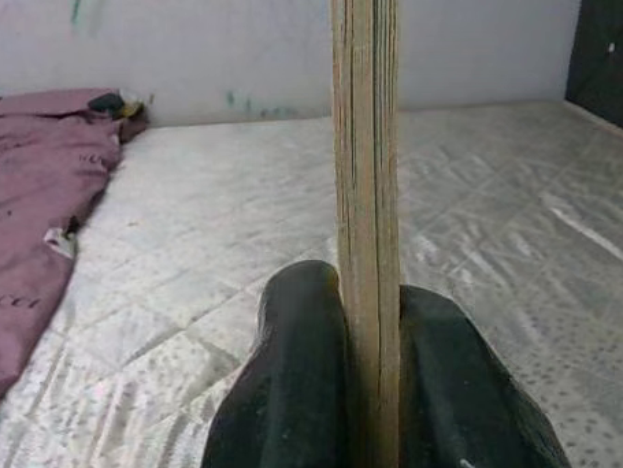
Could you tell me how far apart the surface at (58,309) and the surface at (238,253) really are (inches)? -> Approx. 9.9 in
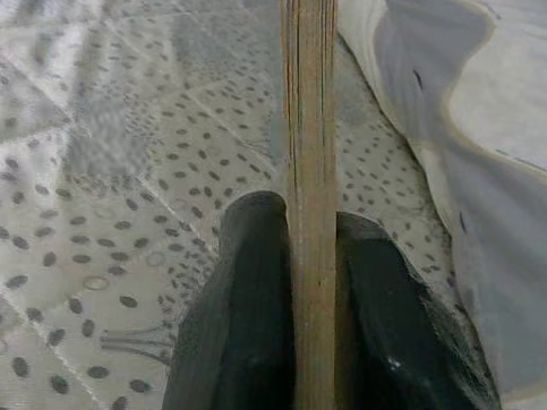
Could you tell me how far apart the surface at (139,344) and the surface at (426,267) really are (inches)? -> Approx. 9.2 in
